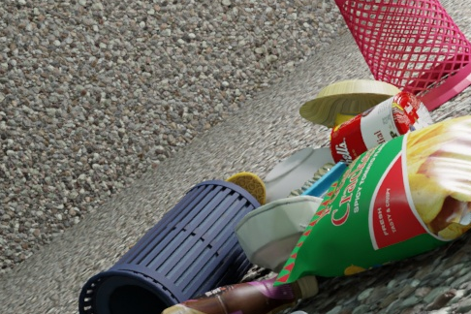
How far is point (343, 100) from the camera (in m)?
1.33
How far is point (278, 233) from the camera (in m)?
1.01
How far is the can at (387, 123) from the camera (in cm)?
119.6
